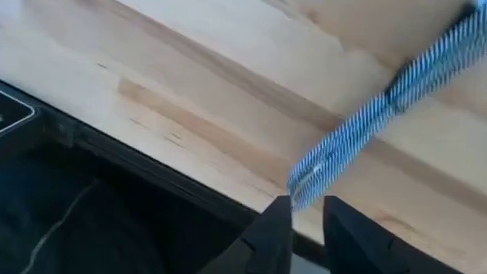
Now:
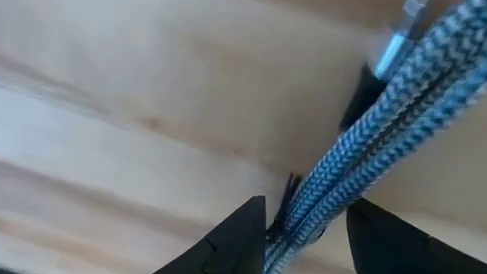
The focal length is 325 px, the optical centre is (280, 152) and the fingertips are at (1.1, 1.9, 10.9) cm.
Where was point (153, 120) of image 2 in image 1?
[311, 13]
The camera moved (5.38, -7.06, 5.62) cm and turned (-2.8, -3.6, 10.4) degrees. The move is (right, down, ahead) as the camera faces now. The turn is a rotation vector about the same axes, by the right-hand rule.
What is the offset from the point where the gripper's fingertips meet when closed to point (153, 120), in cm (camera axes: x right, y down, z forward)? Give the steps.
Match in image 1: (311, 13)
Lens distortion: small
Corrected for the turn = (311, 13) rotated by (2.8, 3.6, -10.4) degrees = (305, -12)
Shift in x = 305 - 153 = 152 px
Pixels from centre = 305 - 280 = 25 px
Depth = (focal length · move right - pixels from centre · move ahead) / shift = (325 · 5.38 - 25 · 5.62) / 152 = (1748.5 - 140.5) / 152 = 1608 / 152 = 10.6 cm
Right of the camera = (x - centre x) · depth / focal length = (153 - 280) · 10.6 / 325 = -4.1 cm
Down from the camera = (y - centre y) · depth / focal length = (120 - 152) · 10.6 / 325 = -1.0 cm
Offset = (right, down, depth) - fingertips = (-4.1, -1.0, 10.6) - (1.1, 1.9, 10.9) = (-5.2, -2.9, -0.3) cm
Between the fingers? no
